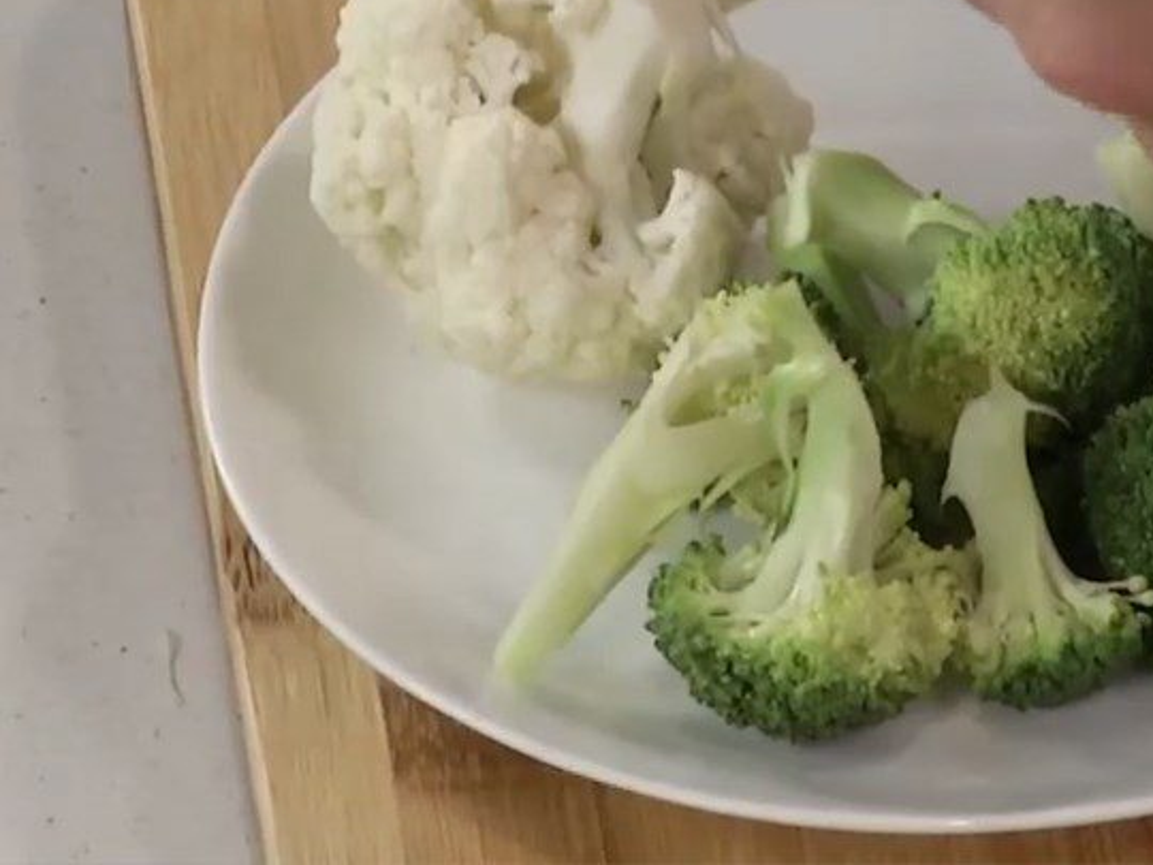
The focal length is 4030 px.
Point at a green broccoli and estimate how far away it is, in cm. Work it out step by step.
Pixel: (989, 278)
Edge pixels: (784, 193), (1151, 351)
Apparent size = sqrt((1151 - 784)^2 + (351 - 193)^2) = 400 px
True size ≈ 6.7 cm
Depth = focal length * true size / apparent size = 4030 * 6.7 / 400 = 67.5 cm
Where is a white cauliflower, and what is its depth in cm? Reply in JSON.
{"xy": [558, 120], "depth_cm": 69.2}
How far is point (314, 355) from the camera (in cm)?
69.8
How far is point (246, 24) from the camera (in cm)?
74.3
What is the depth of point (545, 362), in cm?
67.7
